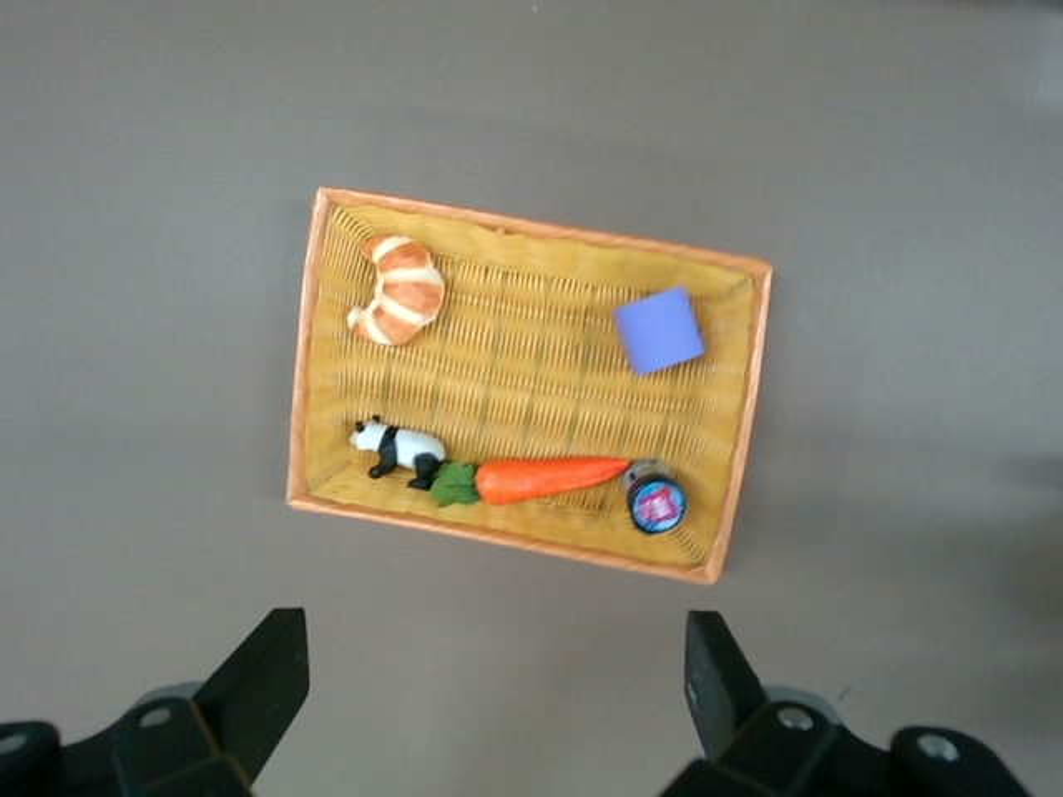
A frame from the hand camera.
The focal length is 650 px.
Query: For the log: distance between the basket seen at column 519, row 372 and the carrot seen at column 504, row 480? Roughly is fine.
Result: Roughly 4 inches
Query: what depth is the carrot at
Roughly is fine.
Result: Roughly 24 inches
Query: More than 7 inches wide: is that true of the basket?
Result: Yes
